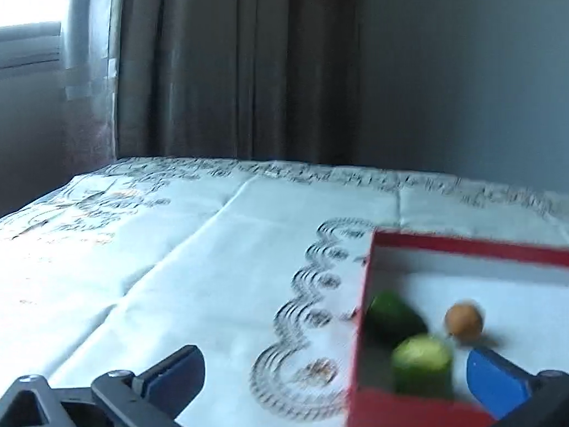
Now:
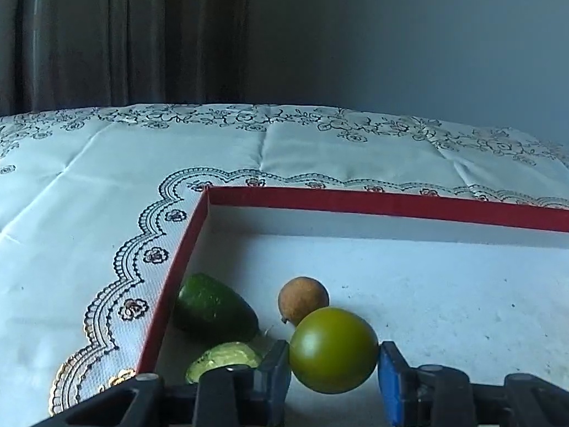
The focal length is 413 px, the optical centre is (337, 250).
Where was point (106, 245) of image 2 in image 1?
[279, 271]
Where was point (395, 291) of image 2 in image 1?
[523, 318]
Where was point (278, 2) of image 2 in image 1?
[387, 75]
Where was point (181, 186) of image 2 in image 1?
[337, 231]
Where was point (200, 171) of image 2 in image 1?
[350, 221]
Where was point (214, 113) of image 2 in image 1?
[349, 175]
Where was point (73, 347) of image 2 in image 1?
[266, 343]
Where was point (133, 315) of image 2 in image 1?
[318, 323]
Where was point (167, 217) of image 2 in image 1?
[332, 254]
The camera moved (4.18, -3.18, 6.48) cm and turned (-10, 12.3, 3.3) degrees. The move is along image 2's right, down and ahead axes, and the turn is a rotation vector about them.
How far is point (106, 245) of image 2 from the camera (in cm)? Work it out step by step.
In image 1: (279, 271)
Lens distortion: too large to triangulate
Estimated depth ≈ 24.8 cm
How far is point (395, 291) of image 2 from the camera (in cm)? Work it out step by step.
In image 1: (523, 318)
Lens distortion: too large to triangulate
Estimated depth ≈ 24.2 cm
